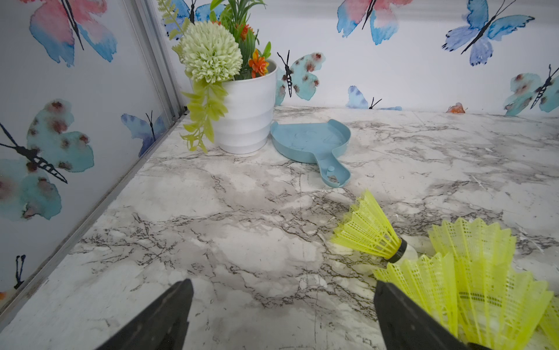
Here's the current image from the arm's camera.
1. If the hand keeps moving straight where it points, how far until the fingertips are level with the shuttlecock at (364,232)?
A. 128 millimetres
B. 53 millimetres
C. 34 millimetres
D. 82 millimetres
D
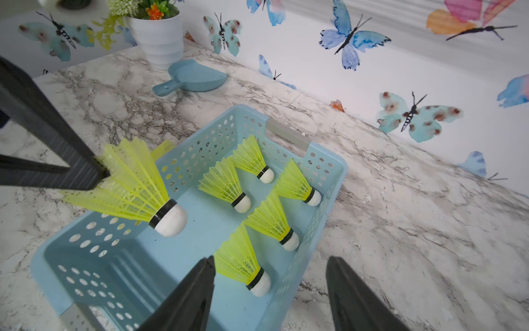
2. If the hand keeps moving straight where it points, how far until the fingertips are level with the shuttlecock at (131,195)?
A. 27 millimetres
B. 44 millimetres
B
